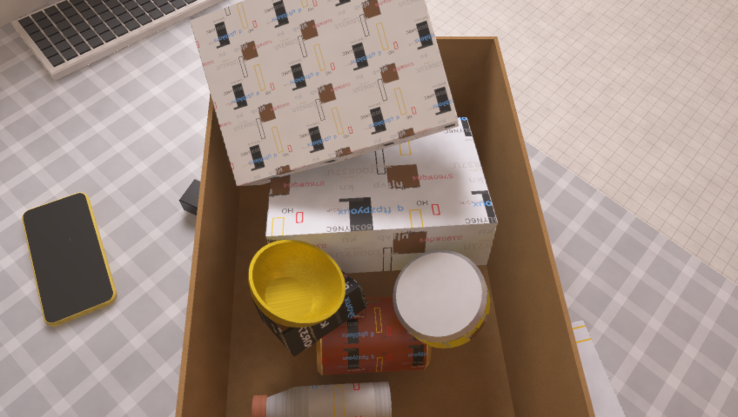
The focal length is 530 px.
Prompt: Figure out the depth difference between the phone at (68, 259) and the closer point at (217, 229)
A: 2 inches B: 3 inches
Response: B: 3 inches

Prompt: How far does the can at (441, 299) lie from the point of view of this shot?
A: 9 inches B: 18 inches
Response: B: 18 inches

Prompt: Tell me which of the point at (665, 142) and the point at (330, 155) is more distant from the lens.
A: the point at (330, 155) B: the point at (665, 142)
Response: B: the point at (665, 142)

